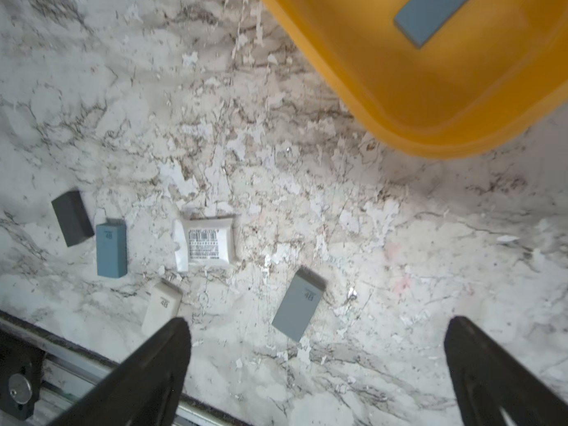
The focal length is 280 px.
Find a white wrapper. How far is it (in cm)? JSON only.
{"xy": [204, 244], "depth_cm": 22.2}
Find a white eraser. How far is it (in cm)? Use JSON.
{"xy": [162, 306], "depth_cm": 23.7}
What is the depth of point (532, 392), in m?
0.064
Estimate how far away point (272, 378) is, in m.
0.226
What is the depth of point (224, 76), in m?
0.220
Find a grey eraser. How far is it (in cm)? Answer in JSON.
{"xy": [299, 304], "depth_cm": 20.7}
